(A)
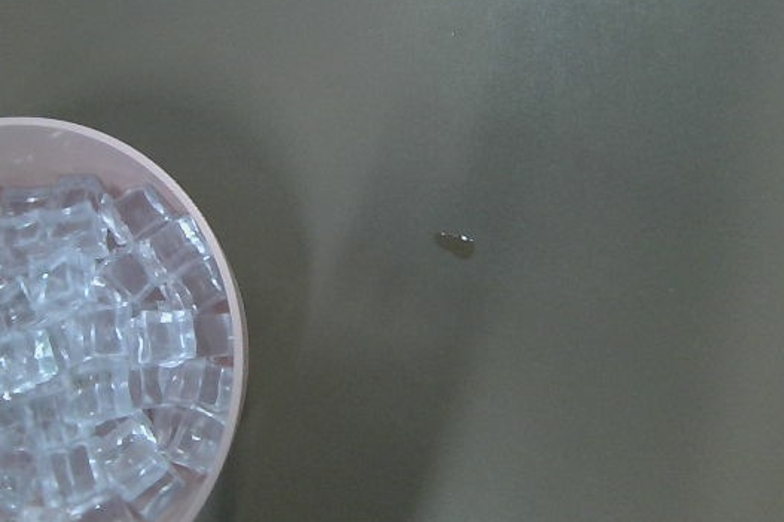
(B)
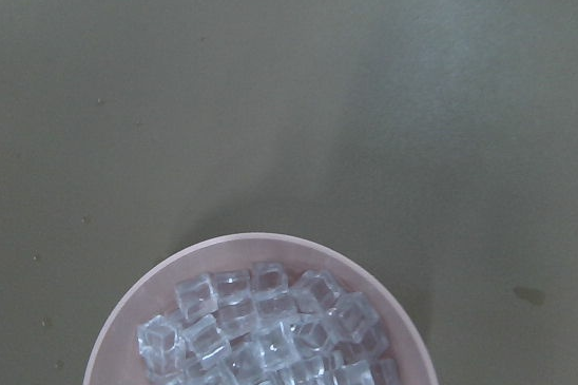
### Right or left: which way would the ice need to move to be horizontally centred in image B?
Right

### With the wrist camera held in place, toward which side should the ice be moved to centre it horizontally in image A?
Right

